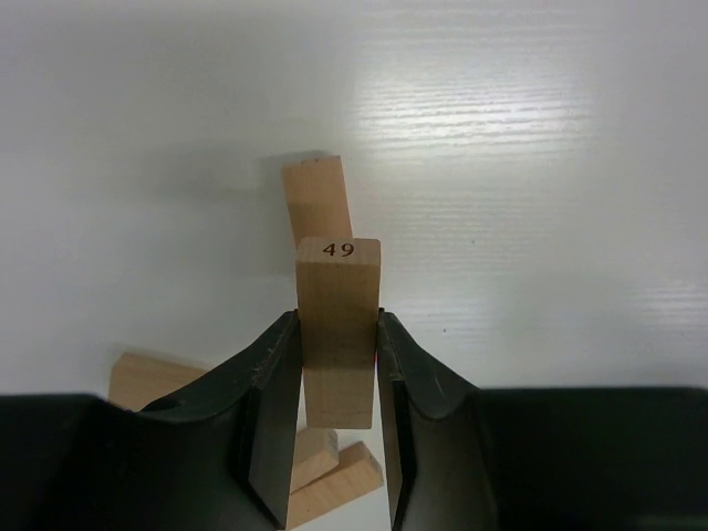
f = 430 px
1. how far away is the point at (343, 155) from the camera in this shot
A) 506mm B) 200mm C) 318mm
B)
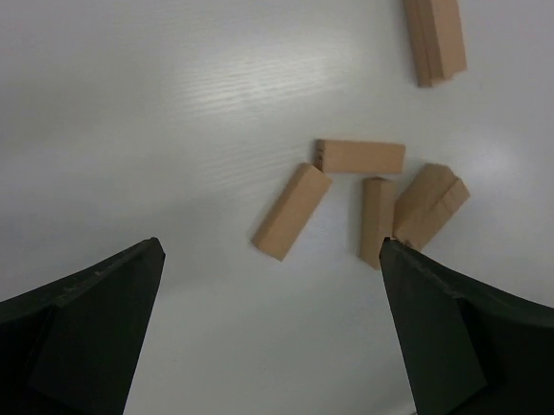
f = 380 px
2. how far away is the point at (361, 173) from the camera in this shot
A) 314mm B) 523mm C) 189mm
A)
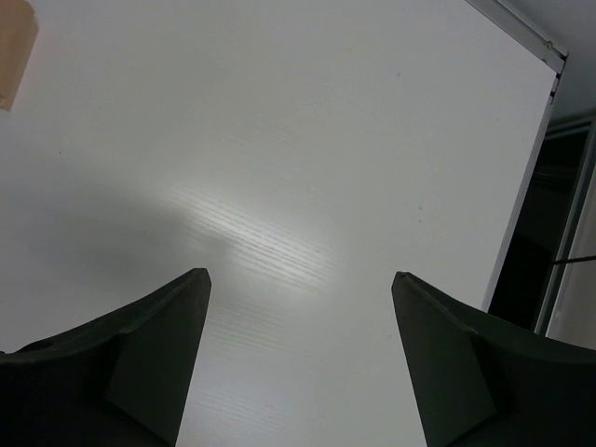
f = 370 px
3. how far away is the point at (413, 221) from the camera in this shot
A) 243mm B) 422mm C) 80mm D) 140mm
B)
